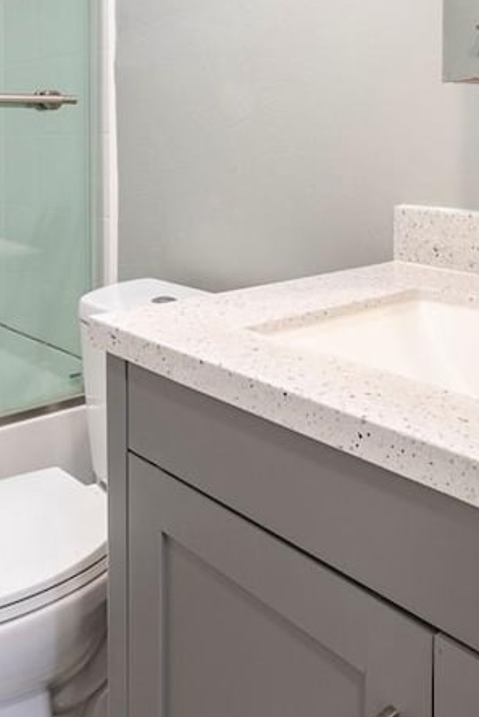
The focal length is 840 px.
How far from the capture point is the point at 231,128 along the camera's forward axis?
155 cm

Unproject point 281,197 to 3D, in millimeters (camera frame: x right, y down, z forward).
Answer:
(75, -290, 1472)

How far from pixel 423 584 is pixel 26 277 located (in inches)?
66.8

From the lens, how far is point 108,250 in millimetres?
1988

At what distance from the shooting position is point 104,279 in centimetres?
202

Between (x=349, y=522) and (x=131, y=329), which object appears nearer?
(x=349, y=522)

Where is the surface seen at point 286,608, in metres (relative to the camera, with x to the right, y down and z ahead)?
(0.04, 0.21, 0.74)

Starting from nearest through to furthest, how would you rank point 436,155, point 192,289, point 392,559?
point 392,559 < point 436,155 < point 192,289

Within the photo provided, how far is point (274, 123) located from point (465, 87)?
0.41 meters

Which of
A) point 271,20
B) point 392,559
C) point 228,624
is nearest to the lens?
point 392,559

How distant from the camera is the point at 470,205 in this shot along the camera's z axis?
1.16 m

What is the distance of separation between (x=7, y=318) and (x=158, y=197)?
0.59 m

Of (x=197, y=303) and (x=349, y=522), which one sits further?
(x=197, y=303)

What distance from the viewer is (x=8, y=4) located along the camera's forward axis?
200cm

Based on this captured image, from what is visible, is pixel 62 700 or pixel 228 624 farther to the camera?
pixel 62 700

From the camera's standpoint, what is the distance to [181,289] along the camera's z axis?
1.63m

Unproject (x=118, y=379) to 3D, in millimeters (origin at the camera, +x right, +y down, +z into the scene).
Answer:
(-130, 20, 917)

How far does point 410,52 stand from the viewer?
120 cm

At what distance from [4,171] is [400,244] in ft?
3.89

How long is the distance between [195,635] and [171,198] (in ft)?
3.59

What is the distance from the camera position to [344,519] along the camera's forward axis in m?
0.67

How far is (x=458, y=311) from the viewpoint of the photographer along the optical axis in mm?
1055

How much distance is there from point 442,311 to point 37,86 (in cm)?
130
